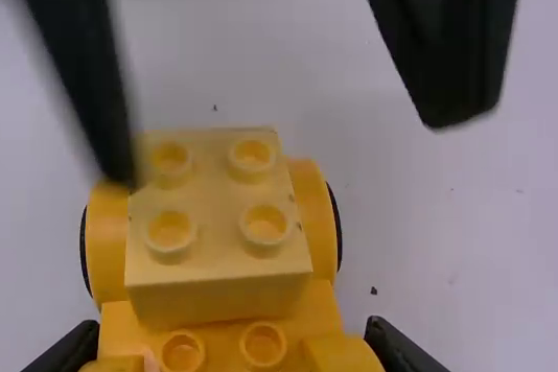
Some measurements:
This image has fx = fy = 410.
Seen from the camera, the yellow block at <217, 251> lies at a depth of 3 inches.
